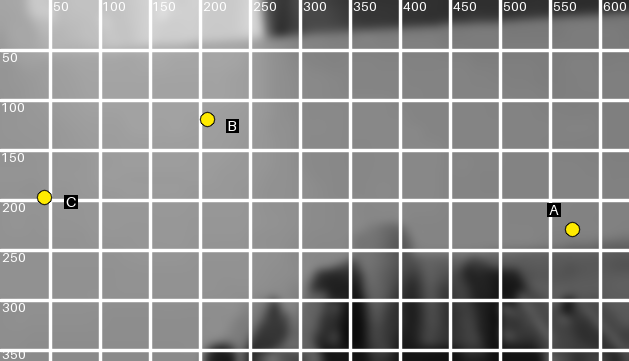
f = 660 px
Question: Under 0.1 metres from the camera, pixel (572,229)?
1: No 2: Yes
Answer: 1

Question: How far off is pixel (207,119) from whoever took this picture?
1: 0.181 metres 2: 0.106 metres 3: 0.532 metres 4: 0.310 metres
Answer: 4

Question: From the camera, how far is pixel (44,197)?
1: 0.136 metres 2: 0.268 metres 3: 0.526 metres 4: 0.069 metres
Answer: 2

